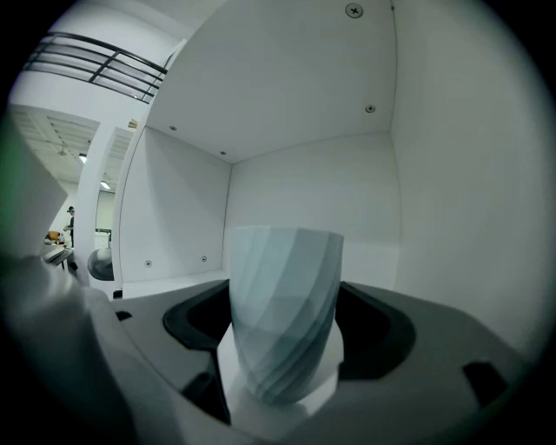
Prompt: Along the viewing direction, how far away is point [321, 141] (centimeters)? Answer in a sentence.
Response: The depth at point [321, 141] is 21.9 centimeters.

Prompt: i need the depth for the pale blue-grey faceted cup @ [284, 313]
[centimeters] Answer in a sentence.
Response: From where the picture was taken, the pale blue-grey faceted cup @ [284, 313] is about 5.6 centimeters away.

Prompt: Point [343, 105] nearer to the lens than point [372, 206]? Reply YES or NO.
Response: YES.

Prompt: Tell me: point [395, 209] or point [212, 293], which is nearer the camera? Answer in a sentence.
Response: Between point [395, 209] and point [212, 293], the one closer to the camera is point [212, 293].

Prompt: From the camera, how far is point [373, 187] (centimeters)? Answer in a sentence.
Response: The depth of point [373, 187] is 17.4 centimeters.

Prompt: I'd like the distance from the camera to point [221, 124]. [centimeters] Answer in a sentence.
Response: The z-distance from the camera to point [221, 124] is 19.2 centimeters.

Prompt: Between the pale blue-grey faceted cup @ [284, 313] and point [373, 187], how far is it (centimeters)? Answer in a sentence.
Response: A string stretched from point [373, 187] to the pale blue-grey faceted cup @ [284, 313] would measure 20.9 centimeters.

